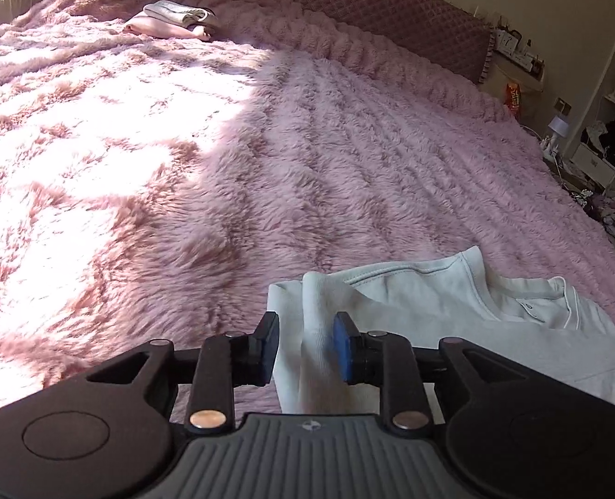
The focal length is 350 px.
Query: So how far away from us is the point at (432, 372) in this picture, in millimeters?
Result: The depth is 87 mm.
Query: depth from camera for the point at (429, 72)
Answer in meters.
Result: It's roughly 1.362 m from the lens.
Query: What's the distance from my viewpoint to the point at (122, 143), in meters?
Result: Looks like 0.290 m.
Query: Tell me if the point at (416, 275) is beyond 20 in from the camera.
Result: No.
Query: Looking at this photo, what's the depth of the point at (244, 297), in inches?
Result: About 8.2 in.
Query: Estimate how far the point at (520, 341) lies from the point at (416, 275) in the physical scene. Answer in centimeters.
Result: Close to 10.7 cm.
